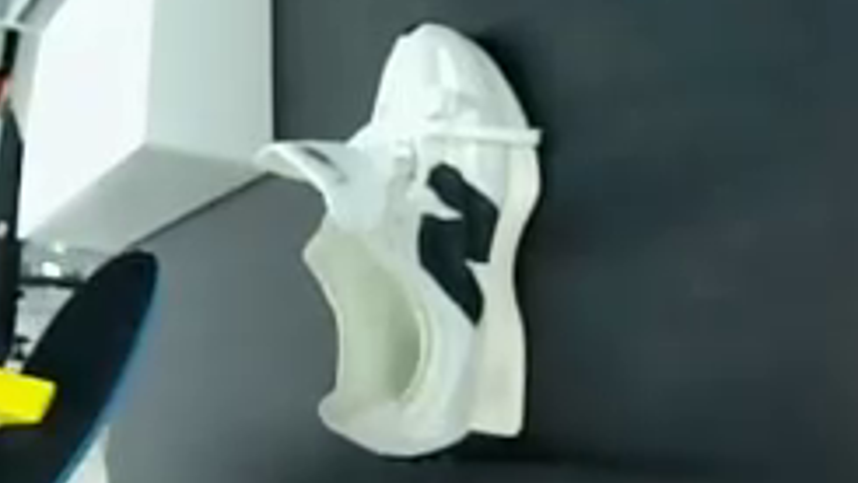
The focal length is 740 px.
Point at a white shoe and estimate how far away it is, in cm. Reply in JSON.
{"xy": [436, 187], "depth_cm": 44.5}
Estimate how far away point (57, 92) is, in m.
0.855
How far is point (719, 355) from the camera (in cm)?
35.5
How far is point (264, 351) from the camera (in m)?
0.685
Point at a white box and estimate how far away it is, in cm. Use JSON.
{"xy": [155, 64], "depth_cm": 63.9}
